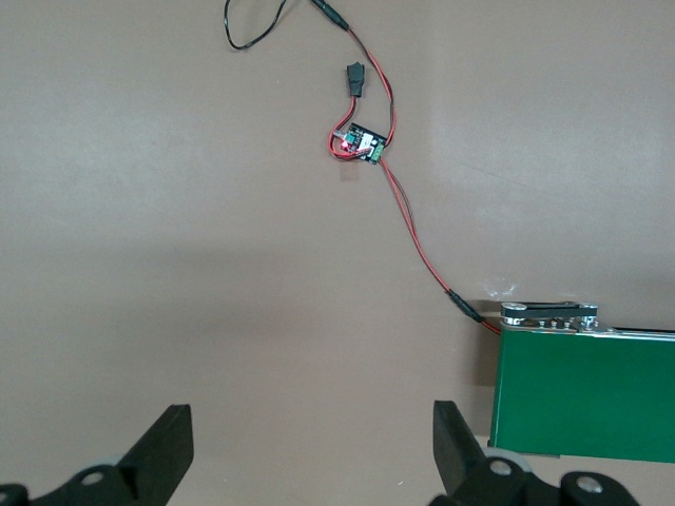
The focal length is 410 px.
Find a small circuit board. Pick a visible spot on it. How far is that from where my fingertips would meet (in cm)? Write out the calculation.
Where the fingertips would meet: at (315, 412), depth ≈ 16.4 cm
Small circuit board: at (360, 139), depth ≈ 50.1 cm
Ahead = object depth - fingertip depth = 50.1 - 16.4 = 33.7 cm
Right of the fingertips ≈ 3.4 cm
Down from the fingertips ≈ -20.7 cm
Total distance = √(ahead² + right² + down²) = √(33.7² + 3.4² + (-20.7)²) = 39.7 cm
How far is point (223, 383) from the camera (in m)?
0.56
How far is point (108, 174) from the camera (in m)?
0.53
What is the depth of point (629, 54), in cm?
48.1
